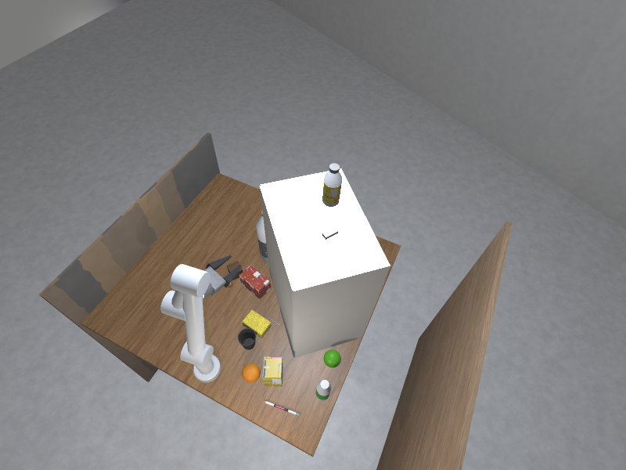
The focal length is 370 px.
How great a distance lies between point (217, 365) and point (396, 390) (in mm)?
1279

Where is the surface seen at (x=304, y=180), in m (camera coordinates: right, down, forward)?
(-0.027, -0.181, 1.224)

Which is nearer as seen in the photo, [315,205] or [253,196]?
[315,205]

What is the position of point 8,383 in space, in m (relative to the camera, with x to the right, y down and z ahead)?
(-1.785, 0.871, 2.158)

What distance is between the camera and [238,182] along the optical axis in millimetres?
1976

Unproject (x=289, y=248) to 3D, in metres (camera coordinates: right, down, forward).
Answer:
(-0.069, 0.040, 1.062)

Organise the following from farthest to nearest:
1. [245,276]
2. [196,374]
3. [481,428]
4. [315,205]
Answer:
[481,428] > [245,276] > [196,374] > [315,205]

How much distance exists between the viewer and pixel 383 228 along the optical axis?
2.933 m

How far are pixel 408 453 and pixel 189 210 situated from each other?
4.766ft

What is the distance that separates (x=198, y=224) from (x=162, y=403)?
1119mm

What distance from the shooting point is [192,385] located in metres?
1.366

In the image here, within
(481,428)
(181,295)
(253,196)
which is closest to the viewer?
(181,295)

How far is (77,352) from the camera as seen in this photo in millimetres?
2275

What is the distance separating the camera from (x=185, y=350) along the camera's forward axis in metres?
1.217

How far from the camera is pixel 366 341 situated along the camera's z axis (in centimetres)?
238.3

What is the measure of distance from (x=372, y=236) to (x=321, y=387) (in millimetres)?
562

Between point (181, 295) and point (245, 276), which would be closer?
point (181, 295)

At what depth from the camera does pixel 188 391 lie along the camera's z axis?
2.169 metres

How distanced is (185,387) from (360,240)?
5.471 feet

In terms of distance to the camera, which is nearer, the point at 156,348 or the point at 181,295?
the point at 181,295

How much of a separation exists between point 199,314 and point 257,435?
4.223 feet

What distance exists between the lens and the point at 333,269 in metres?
1.028

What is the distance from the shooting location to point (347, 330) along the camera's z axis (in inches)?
53.81
